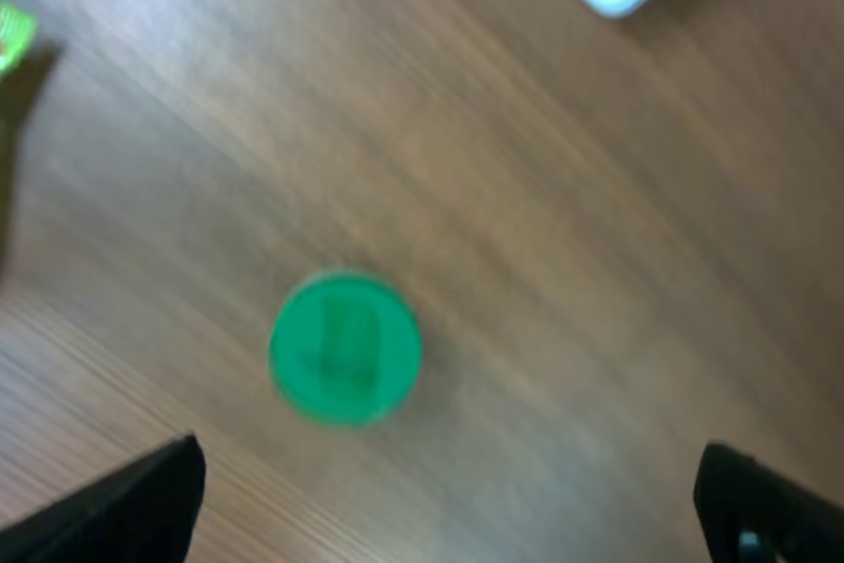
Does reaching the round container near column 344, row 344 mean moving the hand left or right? left
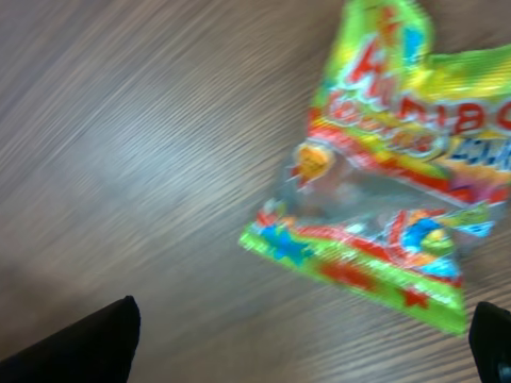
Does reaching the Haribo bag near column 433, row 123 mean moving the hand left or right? right
